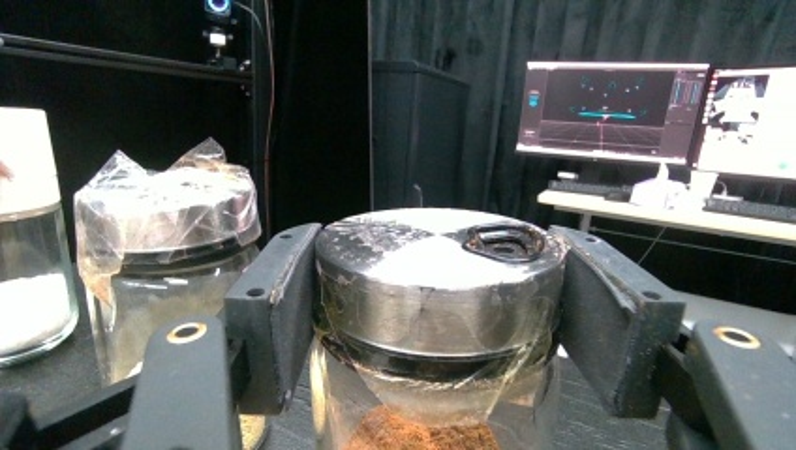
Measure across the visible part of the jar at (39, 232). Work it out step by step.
Real size: about 12.7 cm
Endpoints: (39, 111), (39, 353)
Size in the image = 353 - 111 = 242 px
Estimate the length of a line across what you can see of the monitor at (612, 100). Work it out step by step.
Real size: about 35.1 cm
Endpoints: (609, 159), (615, 61)
Size in the image = sqrt((615 - 609)^2 + (159 - 61)^2) = 98 px
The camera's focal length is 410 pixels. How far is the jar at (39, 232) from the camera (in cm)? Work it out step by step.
Distance = focal length * real size / size in the image = 410 * 12.7 / 242 = 21.5 cm
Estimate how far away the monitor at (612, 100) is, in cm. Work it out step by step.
Distance = focal length * real size / size in the image = 410 * 35.1 / 98 = 146.8 cm
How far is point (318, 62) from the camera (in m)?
1.334
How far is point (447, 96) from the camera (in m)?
1.717
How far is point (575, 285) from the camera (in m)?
0.083
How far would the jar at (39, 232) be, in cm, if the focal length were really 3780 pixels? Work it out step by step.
Distance = focal length * real size / size in the image = 3780 * 12.7 / 242 = 198.4 cm
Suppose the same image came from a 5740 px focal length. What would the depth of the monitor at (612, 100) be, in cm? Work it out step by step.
Distance = focal length * real size / size in the image = 5740 * 35.1 / 98 = 2055.9 cm
